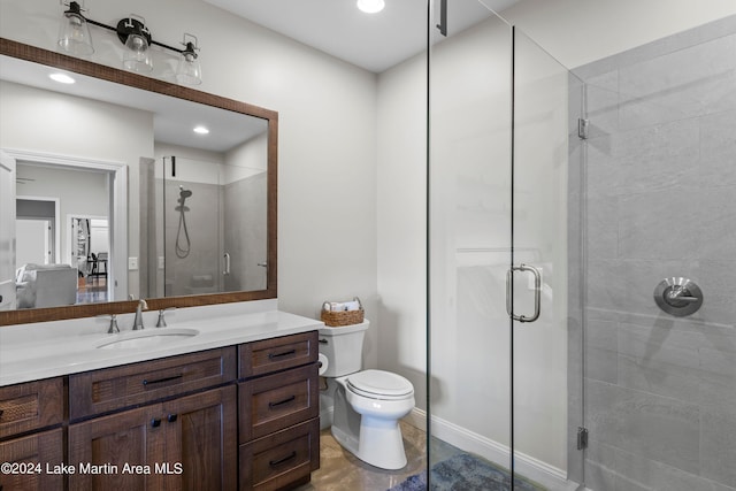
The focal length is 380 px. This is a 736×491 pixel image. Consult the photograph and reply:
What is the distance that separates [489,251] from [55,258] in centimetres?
184

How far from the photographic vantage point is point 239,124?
2234 millimetres

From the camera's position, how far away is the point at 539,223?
5.24ft

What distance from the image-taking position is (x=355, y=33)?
2406 mm

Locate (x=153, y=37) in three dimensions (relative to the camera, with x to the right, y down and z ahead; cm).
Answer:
(-108, -105, 191)

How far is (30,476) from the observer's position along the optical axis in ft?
3.91

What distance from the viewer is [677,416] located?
144cm

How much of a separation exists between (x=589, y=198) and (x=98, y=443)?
2127 mm

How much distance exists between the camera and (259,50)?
231 cm

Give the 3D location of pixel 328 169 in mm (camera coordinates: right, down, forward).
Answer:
(-277, -529, 2656)

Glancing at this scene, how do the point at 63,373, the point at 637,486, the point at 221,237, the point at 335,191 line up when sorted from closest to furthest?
1. the point at 63,373
2. the point at 637,486
3. the point at 221,237
4. the point at 335,191

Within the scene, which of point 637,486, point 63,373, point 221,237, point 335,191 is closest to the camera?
point 63,373

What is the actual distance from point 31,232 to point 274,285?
1.17 metres

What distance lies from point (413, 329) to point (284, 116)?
5.51 ft

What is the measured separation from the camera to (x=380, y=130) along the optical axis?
2.94 meters

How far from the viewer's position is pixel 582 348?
171 cm

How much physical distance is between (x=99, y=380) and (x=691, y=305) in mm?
2140

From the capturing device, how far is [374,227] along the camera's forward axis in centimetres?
296

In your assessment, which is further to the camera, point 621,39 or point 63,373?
point 621,39

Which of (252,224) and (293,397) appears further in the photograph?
(252,224)

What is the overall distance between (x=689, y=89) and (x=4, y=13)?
269cm

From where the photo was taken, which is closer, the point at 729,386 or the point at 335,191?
the point at 729,386

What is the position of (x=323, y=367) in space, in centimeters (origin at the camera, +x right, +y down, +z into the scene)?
(-26, 72, 226)
